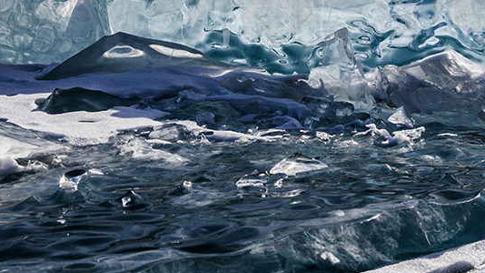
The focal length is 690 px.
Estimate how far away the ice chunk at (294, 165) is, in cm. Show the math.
Opposite edges: (270, 173), (322, 162)
Physical size ≈ 21.5 cm
Apparent size = √((322 - 270)² + (173 - 162)²) = 53 px
Depth = focal length · physical size / apparent size = 690 · 21.5 / 53 = 279.9 cm
